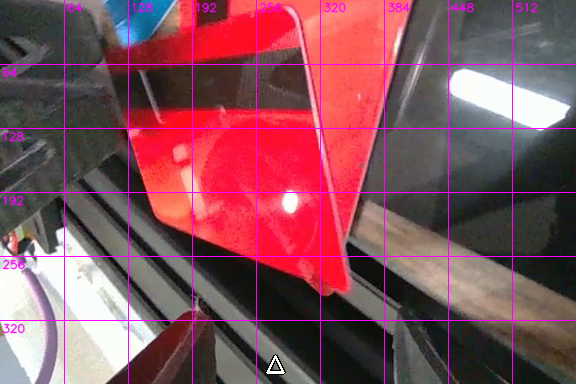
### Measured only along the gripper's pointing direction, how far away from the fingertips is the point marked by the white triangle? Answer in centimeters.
1.9 centimeters

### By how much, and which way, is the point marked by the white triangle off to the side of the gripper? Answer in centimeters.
left by 0.7 centimeters

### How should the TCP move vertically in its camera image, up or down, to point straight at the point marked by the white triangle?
down

